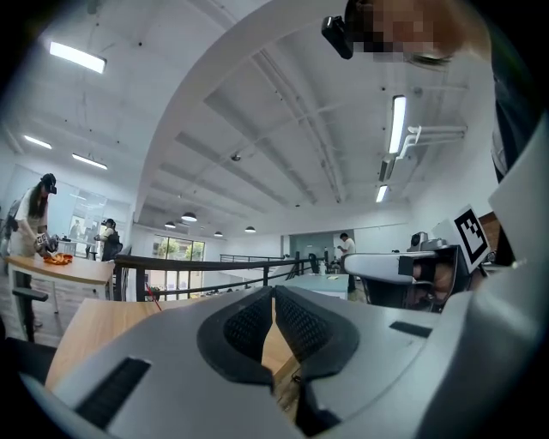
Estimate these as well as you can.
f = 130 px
If you stretched a string from the spot at (284, 117) straight to the spot at (260, 250), how long would it be? -> 6.12 m
Estimate the camera's range to the spot at (157, 172). -> 3.37 m
Looking at this photo, is the spot at (284, 117) farther from the camera than the spot at (387, 196)? Yes or no? -> No
What's the range from the camera to the spot at (188, 169)? -> 3.69 m
How far back from the lens is the spot at (260, 250)? -> 6.97 m
Compute the depth of the spot at (364, 239) in camera coordinates. -> 4.75 m
Estimate the real-world distance between the spot at (296, 157) and the spot at (387, 196). -> 4.24 m
